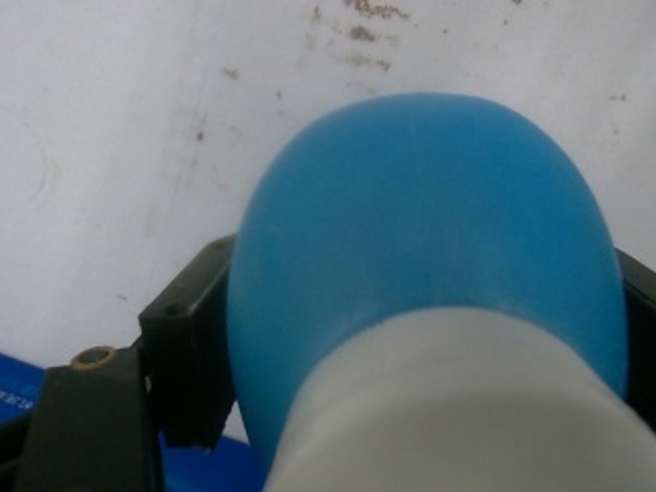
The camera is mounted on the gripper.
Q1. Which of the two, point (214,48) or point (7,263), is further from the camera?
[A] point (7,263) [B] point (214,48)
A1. [A]

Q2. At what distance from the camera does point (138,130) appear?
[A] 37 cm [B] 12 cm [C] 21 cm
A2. [C]

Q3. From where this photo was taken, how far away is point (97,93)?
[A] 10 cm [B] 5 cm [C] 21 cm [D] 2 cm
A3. [C]

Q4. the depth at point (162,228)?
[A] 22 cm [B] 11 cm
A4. [A]

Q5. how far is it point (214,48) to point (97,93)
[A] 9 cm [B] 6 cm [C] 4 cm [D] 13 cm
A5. [B]

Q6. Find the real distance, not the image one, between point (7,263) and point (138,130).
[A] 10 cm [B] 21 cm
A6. [A]

